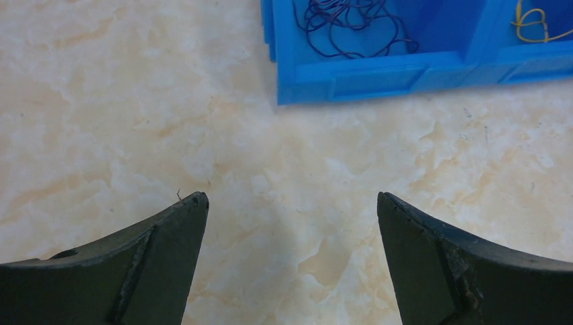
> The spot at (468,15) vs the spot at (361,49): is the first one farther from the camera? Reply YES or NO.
NO.
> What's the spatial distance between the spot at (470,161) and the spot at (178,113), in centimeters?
25.7
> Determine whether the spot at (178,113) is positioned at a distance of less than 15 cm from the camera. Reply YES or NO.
NO.
